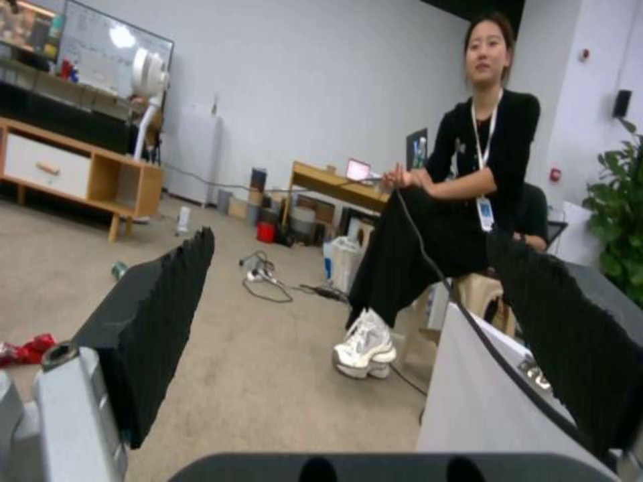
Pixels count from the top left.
So how far away from us is pixel <387, 334> in this picture? Measure in m. A rough figure will do. Leave out the unit.
1.2
I want to know how far pixel <91, 291> is from the camera. Measure in m. A rough figure will do. Leave out the unit.
1.3
Identify whichever of pixel <28, 102> and pixel <177, 60> lies farther from the camera.
pixel <177, 60>
Is the distance from the camera to pixel <137, 84> greater than the distance to pixel <332, 145>? Write 1 for yes and 0 for no.
0
How far off is pixel <102, 24> from whoever took this picture? Measure in m. A rough figure will do. Leave out the unit.
4.6
